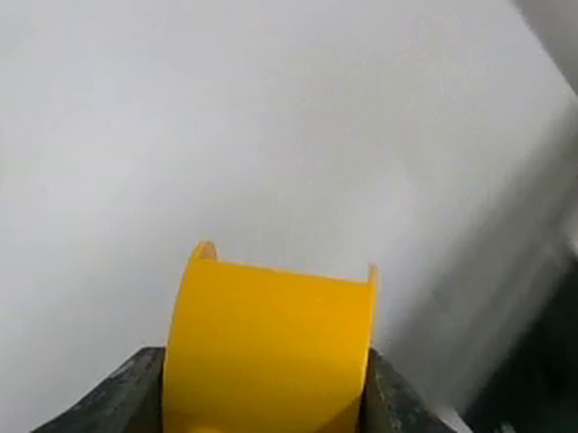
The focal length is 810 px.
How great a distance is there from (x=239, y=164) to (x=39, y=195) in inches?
5.23

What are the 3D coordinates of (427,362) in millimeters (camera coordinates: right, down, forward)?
(99, 104, 566)

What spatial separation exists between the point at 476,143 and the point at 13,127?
1.206 feet

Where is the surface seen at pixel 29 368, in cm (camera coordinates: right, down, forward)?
(-13.2, 7.8, 40.3)

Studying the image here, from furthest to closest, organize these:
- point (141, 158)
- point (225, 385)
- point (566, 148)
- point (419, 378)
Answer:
point (566, 148)
point (419, 378)
point (141, 158)
point (225, 385)

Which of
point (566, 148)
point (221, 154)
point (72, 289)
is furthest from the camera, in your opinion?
point (566, 148)

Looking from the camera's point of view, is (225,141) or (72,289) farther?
(225,141)

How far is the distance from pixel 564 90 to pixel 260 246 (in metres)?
0.387

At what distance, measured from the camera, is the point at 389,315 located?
1.786 ft

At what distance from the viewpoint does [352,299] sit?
13.8 cm

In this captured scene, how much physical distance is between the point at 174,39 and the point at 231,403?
421mm

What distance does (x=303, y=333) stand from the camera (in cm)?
13.1

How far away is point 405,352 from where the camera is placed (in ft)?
1.822

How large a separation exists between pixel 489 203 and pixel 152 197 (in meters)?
0.290

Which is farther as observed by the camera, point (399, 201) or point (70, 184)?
point (399, 201)

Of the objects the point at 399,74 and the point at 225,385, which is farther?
the point at 399,74

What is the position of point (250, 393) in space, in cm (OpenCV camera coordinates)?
(-0.6, 2.9, 13.0)

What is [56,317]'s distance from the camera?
42.0 cm

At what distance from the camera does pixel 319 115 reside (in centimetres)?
56.8

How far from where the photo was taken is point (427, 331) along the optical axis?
0.576 metres

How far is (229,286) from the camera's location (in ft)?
0.453

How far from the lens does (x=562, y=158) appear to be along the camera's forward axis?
737 mm

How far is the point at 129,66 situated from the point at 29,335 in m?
0.180
